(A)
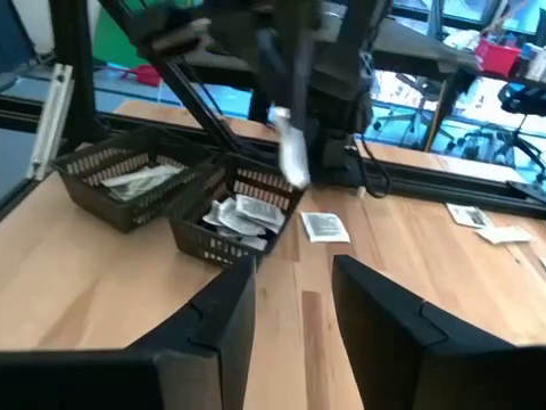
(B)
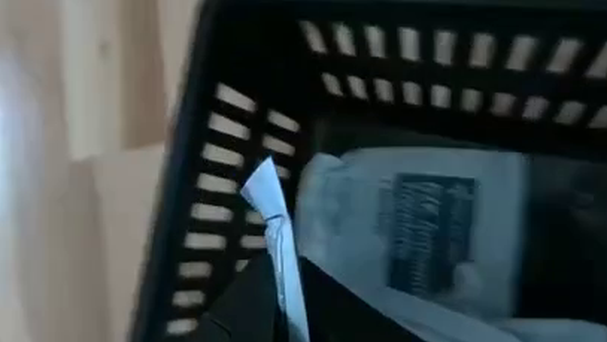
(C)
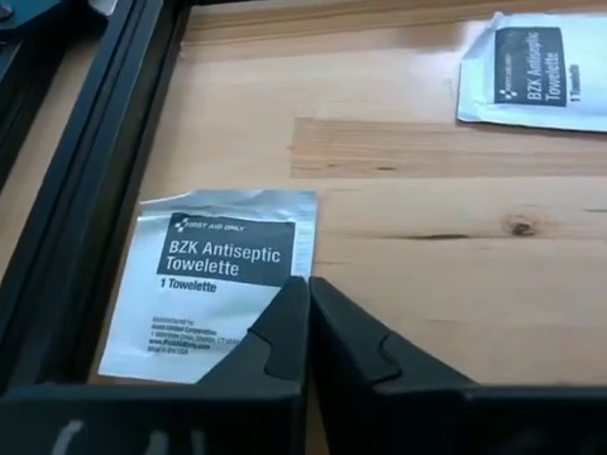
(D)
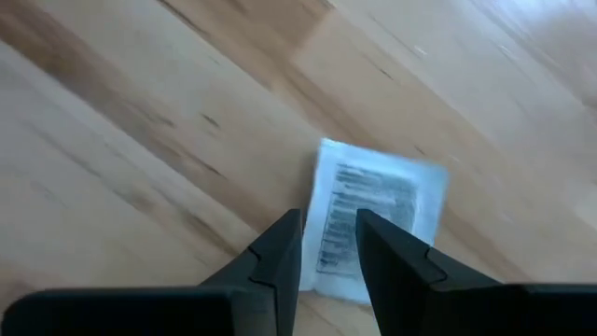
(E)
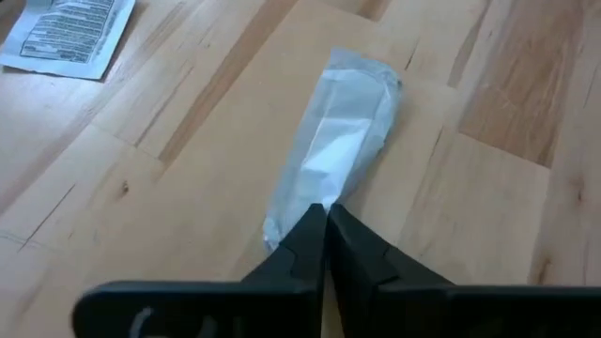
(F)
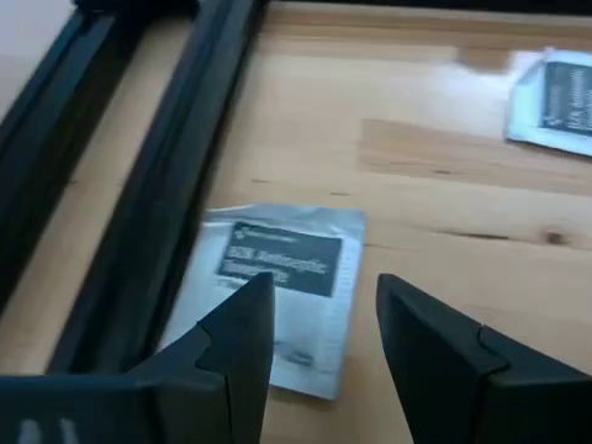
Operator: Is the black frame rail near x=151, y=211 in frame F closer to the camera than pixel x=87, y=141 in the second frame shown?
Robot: Yep
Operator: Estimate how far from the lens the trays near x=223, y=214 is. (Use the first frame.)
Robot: 43.6 cm
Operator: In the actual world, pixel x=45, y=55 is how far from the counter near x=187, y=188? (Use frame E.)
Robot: 7.5 cm
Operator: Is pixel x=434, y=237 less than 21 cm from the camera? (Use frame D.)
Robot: Yep
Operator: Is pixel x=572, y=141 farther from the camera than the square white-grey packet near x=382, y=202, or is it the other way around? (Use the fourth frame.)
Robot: Pixel x=572, y=141
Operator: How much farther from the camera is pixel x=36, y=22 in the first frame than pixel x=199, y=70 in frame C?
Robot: 236.9 cm
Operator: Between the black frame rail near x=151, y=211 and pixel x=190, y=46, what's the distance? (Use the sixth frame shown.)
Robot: 7.8 cm
